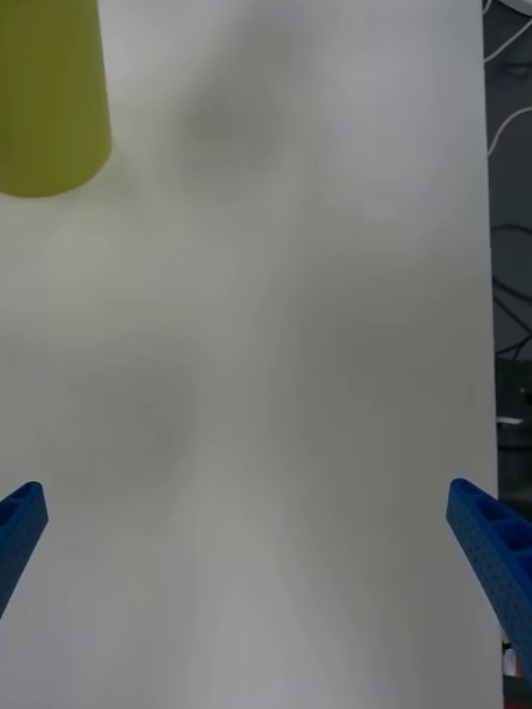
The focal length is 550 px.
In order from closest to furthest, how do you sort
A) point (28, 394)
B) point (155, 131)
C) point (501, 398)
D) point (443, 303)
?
point (28, 394) < point (443, 303) < point (155, 131) < point (501, 398)

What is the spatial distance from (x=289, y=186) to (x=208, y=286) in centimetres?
16.5

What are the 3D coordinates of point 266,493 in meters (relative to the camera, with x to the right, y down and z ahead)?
(0.000, 0.114, 0.453)

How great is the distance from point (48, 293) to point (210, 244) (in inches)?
6.65

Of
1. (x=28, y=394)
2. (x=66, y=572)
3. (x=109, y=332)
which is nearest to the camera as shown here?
(x=66, y=572)

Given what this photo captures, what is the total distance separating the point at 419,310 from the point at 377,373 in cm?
8.6

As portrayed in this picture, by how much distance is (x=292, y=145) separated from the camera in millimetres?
646

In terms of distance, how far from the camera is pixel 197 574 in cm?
42.1

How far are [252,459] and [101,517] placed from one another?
129 mm

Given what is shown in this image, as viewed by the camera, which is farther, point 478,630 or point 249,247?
point 249,247

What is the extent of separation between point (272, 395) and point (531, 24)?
256.5 centimetres

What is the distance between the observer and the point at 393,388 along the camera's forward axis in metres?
0.506

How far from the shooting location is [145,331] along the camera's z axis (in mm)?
516

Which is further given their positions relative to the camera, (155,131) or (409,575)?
(155,131)

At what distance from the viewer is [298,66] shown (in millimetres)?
719

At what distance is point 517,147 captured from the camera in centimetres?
196.2

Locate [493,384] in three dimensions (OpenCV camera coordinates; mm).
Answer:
(212, 28, 516)

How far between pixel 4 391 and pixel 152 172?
0.962ft

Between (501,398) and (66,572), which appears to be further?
(501,398)

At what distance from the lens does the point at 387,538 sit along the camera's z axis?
44.3 centimetres

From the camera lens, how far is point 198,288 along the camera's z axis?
0.543 meters

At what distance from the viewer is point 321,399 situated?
49.6 cm

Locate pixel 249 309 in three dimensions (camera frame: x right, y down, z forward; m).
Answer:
(-0.017, -0.045, 0.535)
